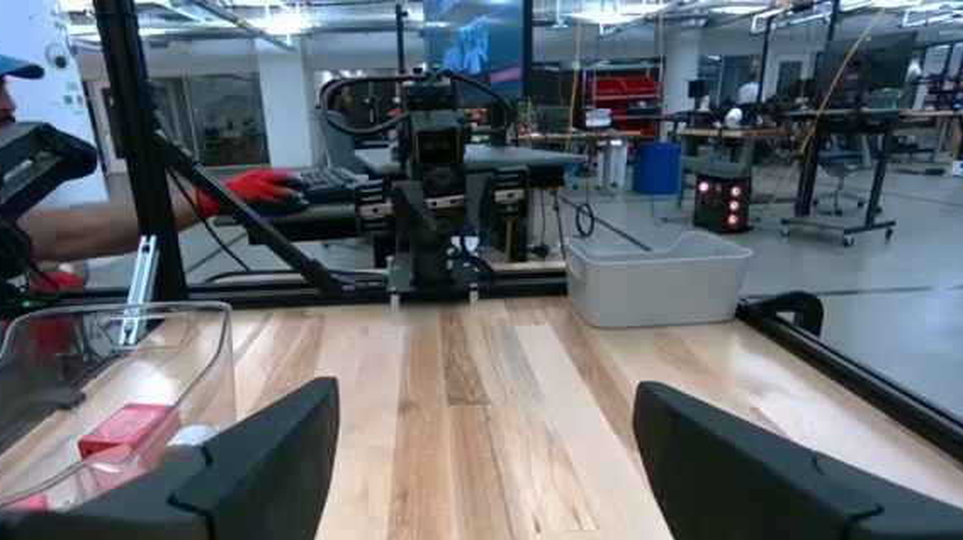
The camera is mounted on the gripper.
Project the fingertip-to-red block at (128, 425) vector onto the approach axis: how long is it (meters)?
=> 0.257 meters.
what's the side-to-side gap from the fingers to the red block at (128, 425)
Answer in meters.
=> 0.242 meters to the left.
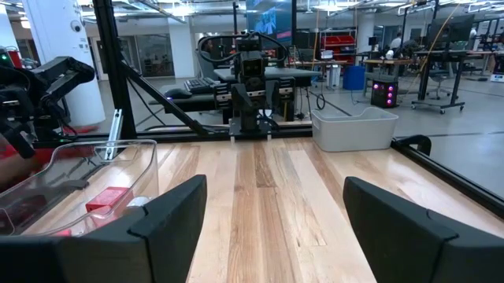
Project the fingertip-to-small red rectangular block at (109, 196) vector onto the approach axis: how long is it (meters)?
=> 0.257 meters.
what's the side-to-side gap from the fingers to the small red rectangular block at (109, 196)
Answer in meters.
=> 0.242 meters to the left.
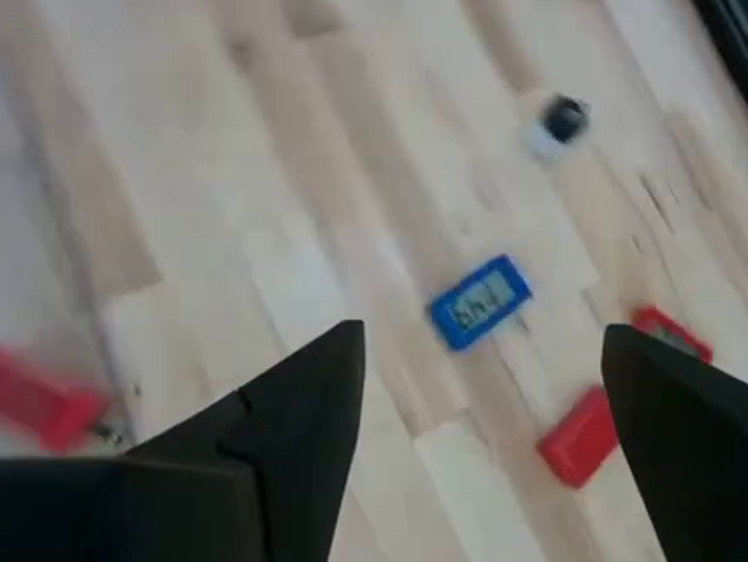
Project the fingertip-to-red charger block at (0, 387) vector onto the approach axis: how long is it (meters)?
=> 0.109 meters.
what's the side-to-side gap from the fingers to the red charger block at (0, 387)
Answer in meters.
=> 0.195 meters to the left.
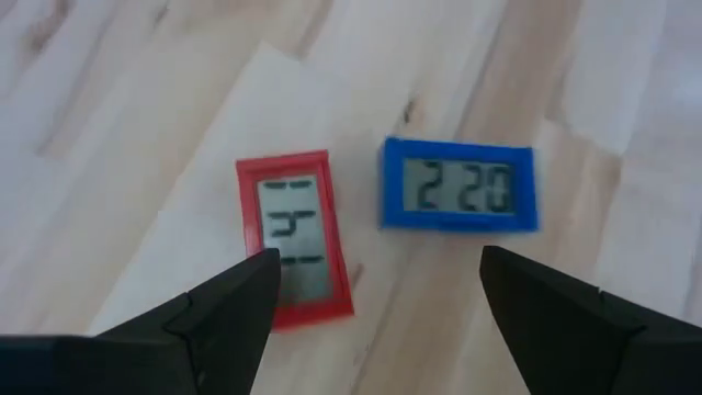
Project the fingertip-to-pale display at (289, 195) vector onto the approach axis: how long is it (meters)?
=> 0.033 meters.
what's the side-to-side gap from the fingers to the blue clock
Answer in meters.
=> 0.032 meters to the right.
